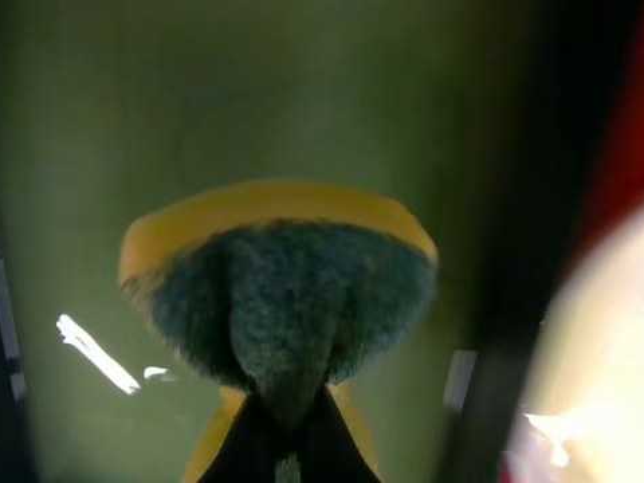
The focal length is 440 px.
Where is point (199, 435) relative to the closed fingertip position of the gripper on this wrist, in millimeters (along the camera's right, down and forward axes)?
(-44, 46, 81)

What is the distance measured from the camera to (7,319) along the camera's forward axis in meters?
0.164

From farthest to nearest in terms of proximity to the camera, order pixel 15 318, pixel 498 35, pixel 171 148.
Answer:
1. pixel 15 318
2. pixel 171 148
3. pixel 498 35

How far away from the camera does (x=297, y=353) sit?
0.261ft

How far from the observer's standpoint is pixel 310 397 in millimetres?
78

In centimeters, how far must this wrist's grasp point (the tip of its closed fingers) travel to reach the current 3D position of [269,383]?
1.7

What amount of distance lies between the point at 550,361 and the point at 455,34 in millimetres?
107

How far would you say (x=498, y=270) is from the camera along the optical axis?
13.9cm

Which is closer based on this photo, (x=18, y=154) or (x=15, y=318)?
(x=18, y=154)

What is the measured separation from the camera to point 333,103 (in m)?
0.129

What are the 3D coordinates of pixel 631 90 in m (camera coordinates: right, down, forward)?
(0.081, -0.040, 0.119)

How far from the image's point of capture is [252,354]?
79mm

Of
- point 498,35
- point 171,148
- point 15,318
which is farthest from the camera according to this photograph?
point 15,318

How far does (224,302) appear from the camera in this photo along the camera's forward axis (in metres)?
0.079

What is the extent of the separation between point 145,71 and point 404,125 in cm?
8.1

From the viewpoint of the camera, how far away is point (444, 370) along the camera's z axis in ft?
0.505

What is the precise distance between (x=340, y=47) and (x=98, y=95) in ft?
0.256

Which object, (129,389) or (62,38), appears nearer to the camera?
(62,38)

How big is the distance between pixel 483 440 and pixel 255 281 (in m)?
0.113

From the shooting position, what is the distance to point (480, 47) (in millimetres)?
120

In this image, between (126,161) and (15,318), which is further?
(15,318)

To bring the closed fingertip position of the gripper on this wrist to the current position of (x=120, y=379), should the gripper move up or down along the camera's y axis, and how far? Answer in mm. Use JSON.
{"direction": "down", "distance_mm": 22}

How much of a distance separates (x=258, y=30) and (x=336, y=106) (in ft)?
0.102

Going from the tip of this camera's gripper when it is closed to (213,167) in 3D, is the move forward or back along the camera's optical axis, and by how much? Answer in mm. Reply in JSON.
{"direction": "forward", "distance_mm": 44}

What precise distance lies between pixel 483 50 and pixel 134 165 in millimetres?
111

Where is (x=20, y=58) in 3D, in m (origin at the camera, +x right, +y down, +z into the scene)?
(-0.097, -0.059, 0.133)

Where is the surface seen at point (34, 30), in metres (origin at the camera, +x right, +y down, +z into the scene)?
(-0.090, -0.066, 0.129)
